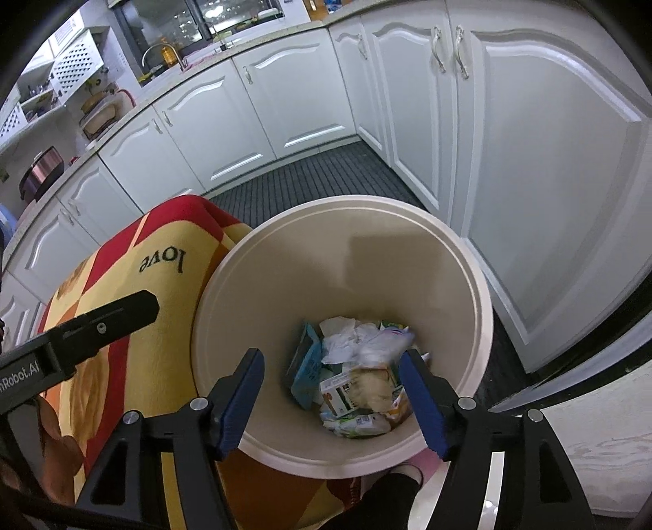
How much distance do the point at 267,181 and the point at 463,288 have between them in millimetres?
1275

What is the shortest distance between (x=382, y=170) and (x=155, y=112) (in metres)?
1.189

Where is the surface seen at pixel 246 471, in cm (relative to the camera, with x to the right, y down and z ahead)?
(-7.2, 16.0, 17.1)

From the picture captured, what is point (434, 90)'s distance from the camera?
0.393m

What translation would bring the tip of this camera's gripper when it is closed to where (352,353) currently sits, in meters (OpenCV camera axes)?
(0.034, 0.055, 0.223)

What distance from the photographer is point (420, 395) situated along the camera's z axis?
0.088 meters

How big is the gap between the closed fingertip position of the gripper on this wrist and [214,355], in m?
0.139

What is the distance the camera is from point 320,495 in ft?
0.981

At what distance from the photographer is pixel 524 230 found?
34.1cm

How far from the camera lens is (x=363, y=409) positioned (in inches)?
11.89

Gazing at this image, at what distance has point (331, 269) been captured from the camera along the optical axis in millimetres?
341

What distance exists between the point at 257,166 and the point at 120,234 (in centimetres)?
115.5

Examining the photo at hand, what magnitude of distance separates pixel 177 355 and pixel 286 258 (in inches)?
7.13

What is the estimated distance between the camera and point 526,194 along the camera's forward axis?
0.298 metres

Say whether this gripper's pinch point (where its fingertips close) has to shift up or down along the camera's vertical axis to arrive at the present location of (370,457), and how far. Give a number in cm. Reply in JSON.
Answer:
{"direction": "down", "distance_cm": 6.9}

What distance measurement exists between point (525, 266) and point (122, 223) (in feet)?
5.599

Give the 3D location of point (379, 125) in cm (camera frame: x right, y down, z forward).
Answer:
(20.6, -65.3, 83.3)

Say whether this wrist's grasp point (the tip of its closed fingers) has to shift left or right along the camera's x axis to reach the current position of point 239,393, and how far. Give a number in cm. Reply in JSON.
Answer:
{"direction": "left", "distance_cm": 3.4}

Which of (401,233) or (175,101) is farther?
(175,101)

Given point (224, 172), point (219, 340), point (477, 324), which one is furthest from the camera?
point (224, 172)

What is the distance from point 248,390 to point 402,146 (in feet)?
2.913

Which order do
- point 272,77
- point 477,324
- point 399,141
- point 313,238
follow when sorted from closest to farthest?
point 477,324 → point 313,238 → point 399,141 → point 272,77

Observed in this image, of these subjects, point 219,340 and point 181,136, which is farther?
point 181,136

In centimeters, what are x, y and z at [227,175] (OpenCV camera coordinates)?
(-56.8, -64.8, 123.7)

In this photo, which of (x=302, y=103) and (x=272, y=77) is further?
(x=302, y=103)

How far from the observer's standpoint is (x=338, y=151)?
1.236 metres

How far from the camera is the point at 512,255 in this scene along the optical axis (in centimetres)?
40.7
